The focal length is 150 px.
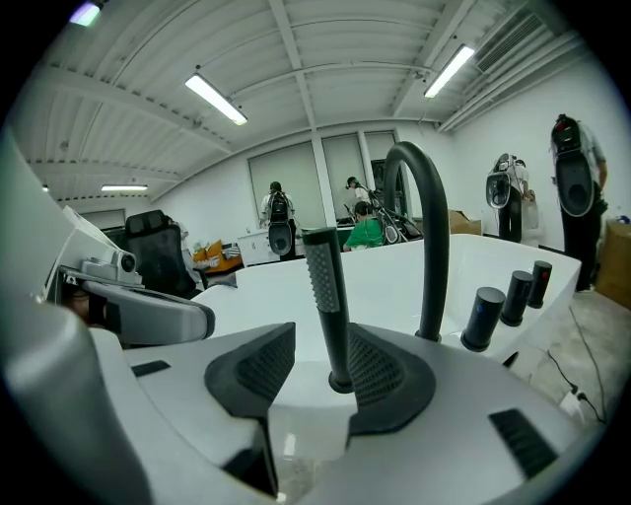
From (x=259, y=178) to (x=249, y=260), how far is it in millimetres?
1956

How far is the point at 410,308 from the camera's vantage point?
75.8 centimetres

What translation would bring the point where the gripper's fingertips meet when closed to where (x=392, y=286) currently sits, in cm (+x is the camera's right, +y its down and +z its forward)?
(43.5, 14.9, 67.0)

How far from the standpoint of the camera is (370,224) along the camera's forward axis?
131.7cm

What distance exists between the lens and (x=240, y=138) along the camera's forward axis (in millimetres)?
2599

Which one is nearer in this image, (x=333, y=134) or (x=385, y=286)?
(x=385, y=286)

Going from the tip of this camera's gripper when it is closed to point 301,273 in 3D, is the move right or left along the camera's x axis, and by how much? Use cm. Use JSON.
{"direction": "left", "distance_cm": 8.2}

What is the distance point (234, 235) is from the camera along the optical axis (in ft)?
11.369

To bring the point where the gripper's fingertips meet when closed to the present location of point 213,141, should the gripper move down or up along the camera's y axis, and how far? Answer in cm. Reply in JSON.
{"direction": "up", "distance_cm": 221.1}

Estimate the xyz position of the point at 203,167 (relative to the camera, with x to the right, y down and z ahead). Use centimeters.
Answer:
(-289.3, -213.1, 294.5)

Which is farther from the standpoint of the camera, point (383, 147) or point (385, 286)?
point (383, 147)

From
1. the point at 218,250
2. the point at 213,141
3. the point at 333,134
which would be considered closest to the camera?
the point at 213,141

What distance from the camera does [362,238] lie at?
4.360 feet

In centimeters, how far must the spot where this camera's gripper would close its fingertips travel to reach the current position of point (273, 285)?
74.9

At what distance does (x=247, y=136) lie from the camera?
8.568 ft

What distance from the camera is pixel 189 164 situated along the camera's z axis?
110.09 inches

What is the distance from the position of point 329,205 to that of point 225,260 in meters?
2.590

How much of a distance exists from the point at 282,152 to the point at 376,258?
339.3 centimetres

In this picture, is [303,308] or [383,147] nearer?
[303,308]

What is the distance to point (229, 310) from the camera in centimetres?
64.1

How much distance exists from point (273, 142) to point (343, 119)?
5.310 feet

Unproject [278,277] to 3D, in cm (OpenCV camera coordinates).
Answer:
(-21.9, 15.3, 82.0)

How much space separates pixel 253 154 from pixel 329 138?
1.798 metres

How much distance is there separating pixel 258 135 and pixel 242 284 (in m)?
3.392

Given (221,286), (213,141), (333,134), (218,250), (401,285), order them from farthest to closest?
(218,250) → (333,134) → (213,141) → (401,285) → (221,286)

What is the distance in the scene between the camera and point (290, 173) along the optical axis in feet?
10.211

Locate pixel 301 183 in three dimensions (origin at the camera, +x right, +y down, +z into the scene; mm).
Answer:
(-359, -1497, 3150)
